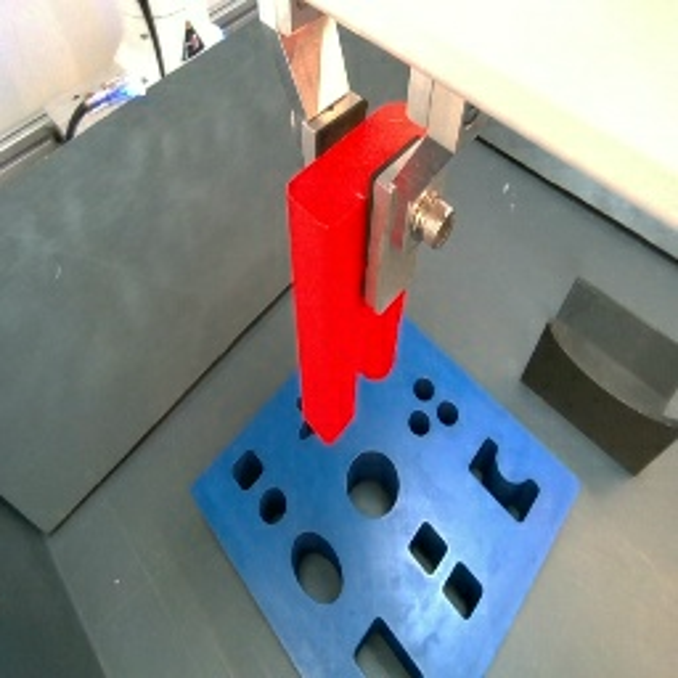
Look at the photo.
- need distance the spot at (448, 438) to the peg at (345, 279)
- approximately 25.3 cm
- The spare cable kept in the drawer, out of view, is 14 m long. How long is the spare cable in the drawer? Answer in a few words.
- 14 m long
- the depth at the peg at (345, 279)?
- approximately 13.3 cm
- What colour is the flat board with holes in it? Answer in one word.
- Blue
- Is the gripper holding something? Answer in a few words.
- Yes, it is.
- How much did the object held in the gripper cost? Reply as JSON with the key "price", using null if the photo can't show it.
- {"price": null}
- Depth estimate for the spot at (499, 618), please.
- approximately 29.3 cm
